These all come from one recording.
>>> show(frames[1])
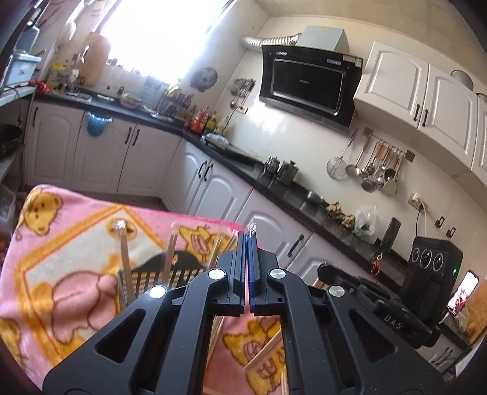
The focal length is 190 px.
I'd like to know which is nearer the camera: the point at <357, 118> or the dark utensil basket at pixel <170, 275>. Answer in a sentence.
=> Of the point at <357, 118> and the dark utensil basket at pixel <170, 275>, the one in front from the camera's view is the dark utensil basket at pixel <170, 275>.
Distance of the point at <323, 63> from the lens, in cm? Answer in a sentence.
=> From the viewpoint of this photo, the point at <323, 63> is 100.2cm away.
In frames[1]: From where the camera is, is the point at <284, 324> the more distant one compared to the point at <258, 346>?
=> No.
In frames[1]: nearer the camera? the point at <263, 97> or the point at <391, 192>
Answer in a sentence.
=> Between the point at <263, 97> and the point at <391, 192>, the one closer to the camera is the point at <391, 192>.
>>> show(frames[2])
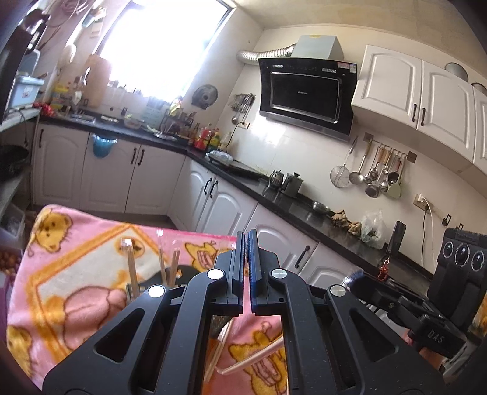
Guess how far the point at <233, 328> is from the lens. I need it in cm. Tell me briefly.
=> The depth at the point at <233, 328> is 34.2cm.
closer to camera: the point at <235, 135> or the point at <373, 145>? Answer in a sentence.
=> Between the point at <373, 145> and the point at <235, 135>, the nearer to the camera turns out to be the point at <373, 145>.
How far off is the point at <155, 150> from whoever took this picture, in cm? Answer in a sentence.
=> The distance from the camera to the point at <155, 150> is 129.9cm.
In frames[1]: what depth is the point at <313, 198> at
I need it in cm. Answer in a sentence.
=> The point at <313, 198> has a depth from the camera of 115.9cm.
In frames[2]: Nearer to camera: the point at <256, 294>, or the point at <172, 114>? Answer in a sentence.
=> Between the point at <256, 294> and the point at <172, 114>, the one that comes first in depth is the point at <256, 294>.
